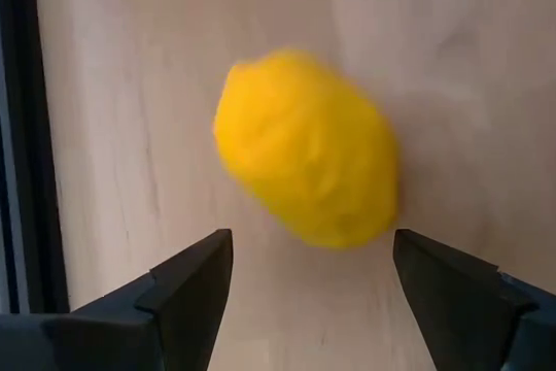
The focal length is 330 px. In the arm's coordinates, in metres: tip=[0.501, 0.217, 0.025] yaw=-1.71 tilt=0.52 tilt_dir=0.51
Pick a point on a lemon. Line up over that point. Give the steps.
Lemon: pixel (306, 149)
Going straight down, the gripper lands at: (331, 241)
Gap right in the picture ≈ 0.004 m
Gap up in the picture ≈ 0.028 m
Picture right, in the arm's axes = (cos(yaw), sin(yaw)) = (cos(-1.71), sin(-1.71)) = (-0.139, -0.990)
Picture up, in the arm's axes = (-sin(yaw), cos(yaw)) = (0.990, -0.139)
Move = gap right × picture right + gap up × picture up = 0.004 × (-0.139, -0.990) + 0.028 × (0.990, -0.139) = (0.027, -0.008) m
Target = tip + move = (0.501, 0.217) + (0.027, -0.008) = (0.528, 0.209) m
Distance to move = √(0.027² + (-0.008)²) = 0.028 m
Lined up to begin with (within 0.02 m)? 0.028 ≥ 0.02, so no
